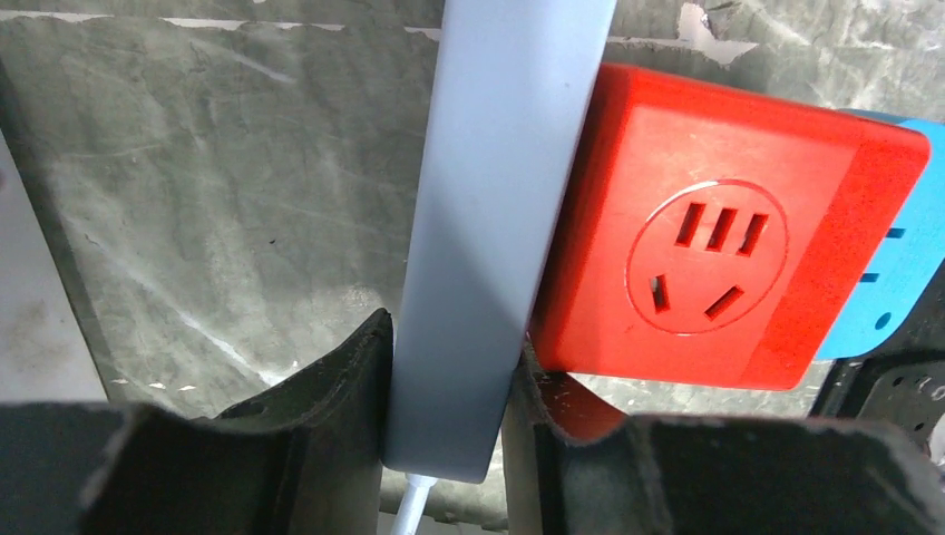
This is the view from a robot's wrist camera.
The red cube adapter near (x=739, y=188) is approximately 5.9 centimeters in width.
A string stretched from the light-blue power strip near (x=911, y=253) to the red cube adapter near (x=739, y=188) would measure 8.1 centimeters.
